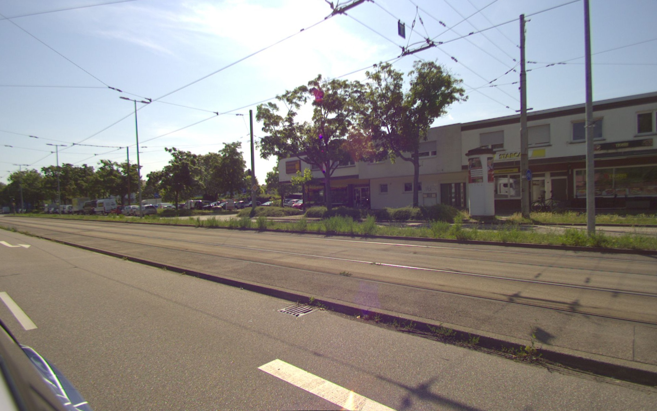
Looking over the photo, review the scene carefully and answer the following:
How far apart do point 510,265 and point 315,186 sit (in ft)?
98.3

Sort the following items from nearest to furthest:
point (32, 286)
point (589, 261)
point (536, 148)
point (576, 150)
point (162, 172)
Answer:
1. point (32, 286)
2. point (589, 261)
3. point (576, 150)
4. point (536, 148)
5. point (162, 172)

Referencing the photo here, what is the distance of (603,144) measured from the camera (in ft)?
70.4

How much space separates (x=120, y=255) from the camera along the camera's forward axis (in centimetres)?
1062

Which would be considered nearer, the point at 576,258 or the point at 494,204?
the point at 576,258

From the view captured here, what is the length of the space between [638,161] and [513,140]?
7240mm

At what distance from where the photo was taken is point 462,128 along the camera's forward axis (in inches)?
1073

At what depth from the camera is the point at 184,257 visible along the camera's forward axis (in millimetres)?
9720

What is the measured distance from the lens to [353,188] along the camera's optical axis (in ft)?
123

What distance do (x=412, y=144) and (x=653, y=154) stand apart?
14.4m

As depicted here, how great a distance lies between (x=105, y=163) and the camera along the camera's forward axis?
6054 cm

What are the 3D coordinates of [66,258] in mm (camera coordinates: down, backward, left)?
(1660, -10694, 8046)

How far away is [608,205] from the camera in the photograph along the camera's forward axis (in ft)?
75.5

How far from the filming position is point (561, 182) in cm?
2542

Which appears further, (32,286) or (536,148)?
(536,148)

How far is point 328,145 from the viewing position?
29.3 m

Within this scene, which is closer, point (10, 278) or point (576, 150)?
point (10, 278)

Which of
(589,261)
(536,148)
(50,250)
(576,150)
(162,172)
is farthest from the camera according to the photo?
(162,172)

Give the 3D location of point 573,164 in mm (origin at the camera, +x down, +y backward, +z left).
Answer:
(-2759, -24191, -17736)

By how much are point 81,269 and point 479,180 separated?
19.1 m

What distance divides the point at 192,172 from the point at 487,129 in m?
34.6

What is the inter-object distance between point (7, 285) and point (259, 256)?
5260 mm

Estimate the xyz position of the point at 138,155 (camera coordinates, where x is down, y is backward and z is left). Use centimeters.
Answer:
(-402, -2912, 1576)
